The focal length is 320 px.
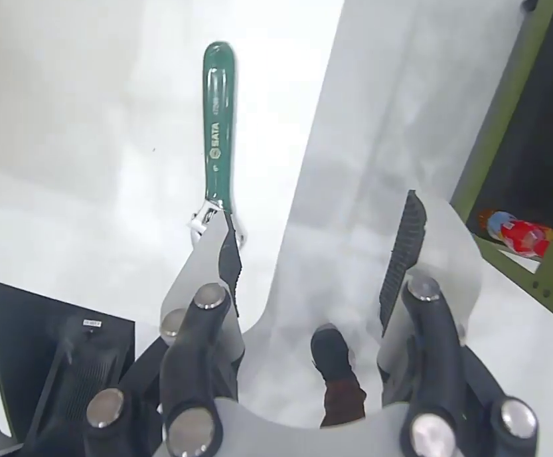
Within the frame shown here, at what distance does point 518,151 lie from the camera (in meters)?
0.629

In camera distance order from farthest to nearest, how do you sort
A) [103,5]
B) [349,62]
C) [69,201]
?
[349,62] > [69,201] > [103,5]

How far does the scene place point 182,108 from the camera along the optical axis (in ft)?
0.772

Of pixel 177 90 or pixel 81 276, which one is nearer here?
pixel 177 90

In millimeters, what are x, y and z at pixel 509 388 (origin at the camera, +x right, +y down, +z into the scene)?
(768, 545, 956)

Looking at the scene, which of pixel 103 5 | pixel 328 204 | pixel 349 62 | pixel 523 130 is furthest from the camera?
pixel 328 204

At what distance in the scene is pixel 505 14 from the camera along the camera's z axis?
0.661 m

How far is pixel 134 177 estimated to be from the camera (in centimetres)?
25.6

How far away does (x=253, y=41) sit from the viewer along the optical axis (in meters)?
0.215

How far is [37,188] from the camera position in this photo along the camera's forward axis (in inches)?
10.63

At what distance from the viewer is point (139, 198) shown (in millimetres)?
261

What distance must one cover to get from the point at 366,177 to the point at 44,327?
82.9 centimetres

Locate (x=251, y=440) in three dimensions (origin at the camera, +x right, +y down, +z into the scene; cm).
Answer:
(-0.5, 4.0, 6.0)

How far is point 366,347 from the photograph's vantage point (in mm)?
961

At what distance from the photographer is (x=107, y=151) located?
0.253 metres

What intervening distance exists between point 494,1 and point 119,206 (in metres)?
0.908

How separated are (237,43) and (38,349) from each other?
847mm

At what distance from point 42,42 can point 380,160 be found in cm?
71.2

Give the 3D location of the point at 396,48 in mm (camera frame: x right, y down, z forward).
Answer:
(280, -430, 720)

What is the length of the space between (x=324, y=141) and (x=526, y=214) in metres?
0.522

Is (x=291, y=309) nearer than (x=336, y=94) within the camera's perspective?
No

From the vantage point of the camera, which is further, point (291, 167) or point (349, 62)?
point (349, 62)

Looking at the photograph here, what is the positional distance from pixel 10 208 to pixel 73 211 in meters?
0.057
